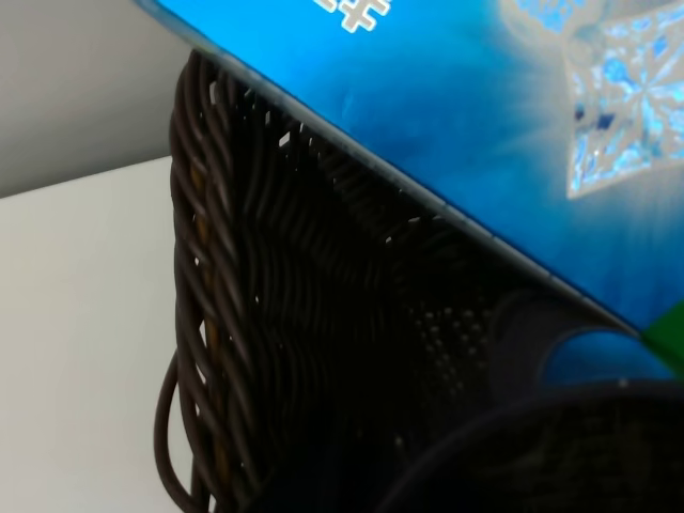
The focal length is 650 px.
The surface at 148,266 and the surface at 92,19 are 8.9 cm apart.
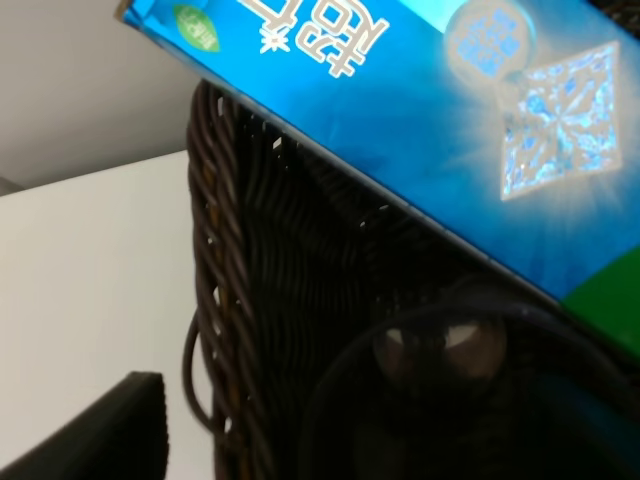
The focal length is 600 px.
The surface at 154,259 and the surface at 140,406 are 15.8 cm apart.
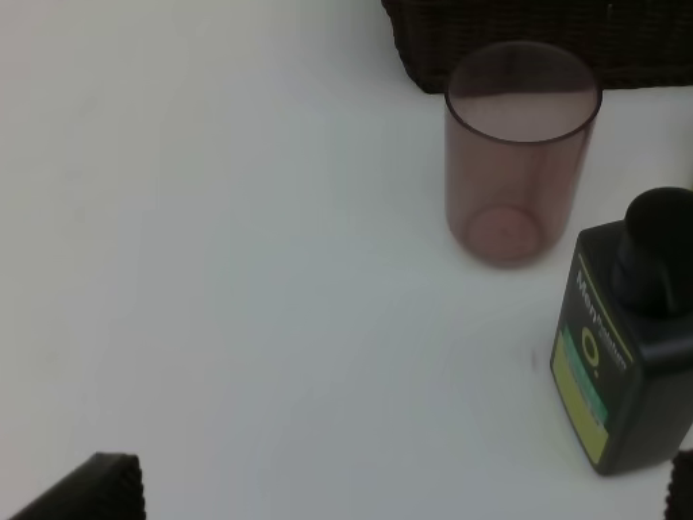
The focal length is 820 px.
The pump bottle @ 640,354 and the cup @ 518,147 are 10.6 cm apart.
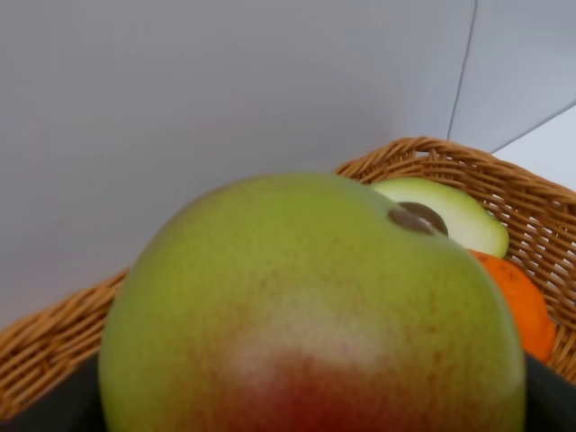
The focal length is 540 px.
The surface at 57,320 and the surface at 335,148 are 15.4 cm apart.
